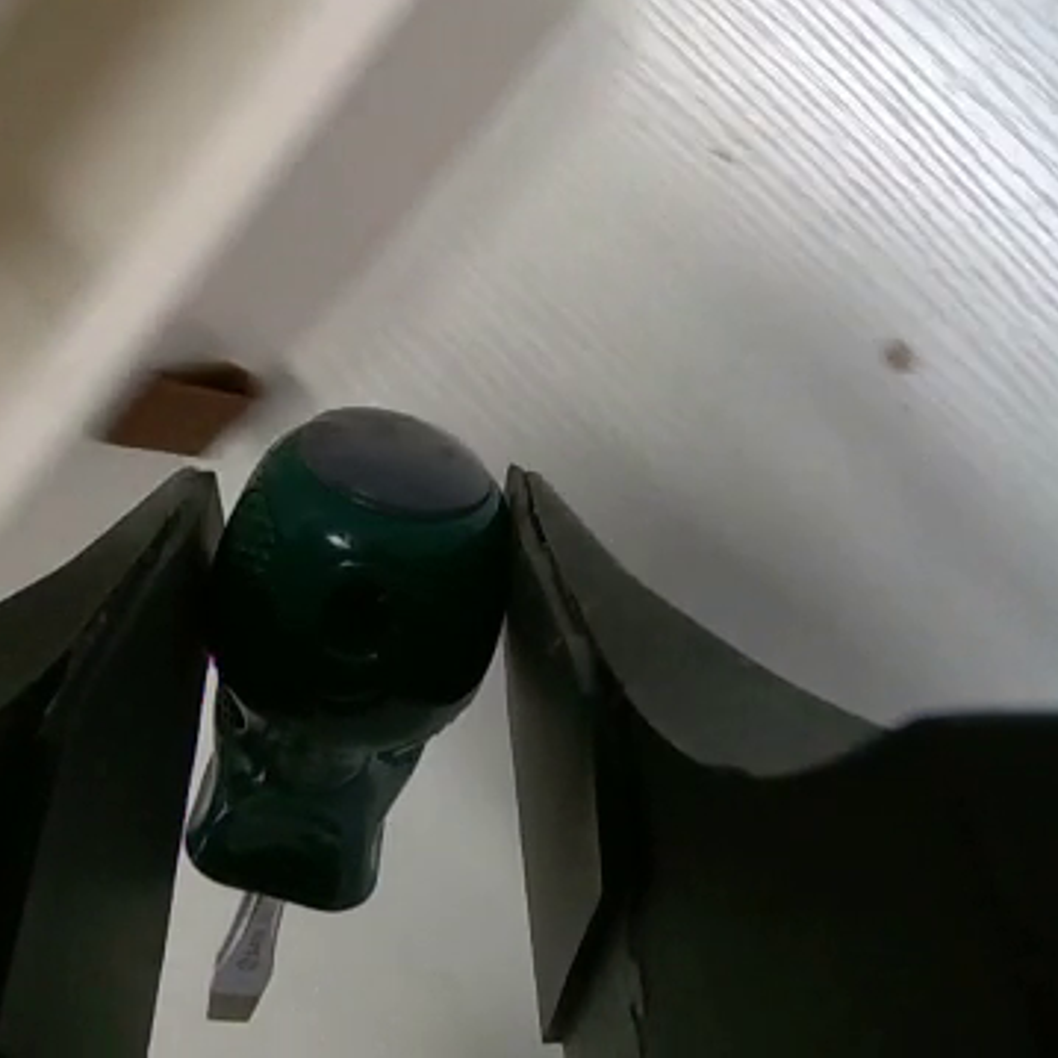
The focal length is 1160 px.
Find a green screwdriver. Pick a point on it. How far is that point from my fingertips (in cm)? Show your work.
Where the fingertips would meet: at (364, 497), depth ≈ 14.9 cm
Green screwdriver: at (349, 620), depth ≈ 12.2 cm
Ahead = object depth - fingertip depth = 12.2 - 14.9 = -2.7 cm
Right of the fingertips ≈ 0.0 cm
Down from the fingertips ≈ 1.0 cm
Straight-line distance = sqrt(ahead^2 + right^2 + down^2) = sqrt((-2.7)^2 + 0.0^2 + 1.0^2) = 2.9 cm
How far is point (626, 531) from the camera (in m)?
0.267
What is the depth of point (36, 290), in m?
0.323
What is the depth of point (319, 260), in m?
0.268
